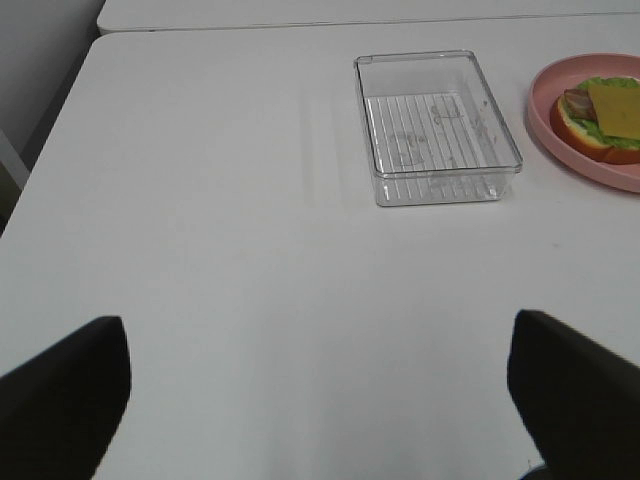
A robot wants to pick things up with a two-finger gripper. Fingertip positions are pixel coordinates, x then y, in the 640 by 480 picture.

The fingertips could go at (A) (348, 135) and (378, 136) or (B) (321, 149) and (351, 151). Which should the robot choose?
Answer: A

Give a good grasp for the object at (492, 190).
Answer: [[343, 155], [388, 139]]

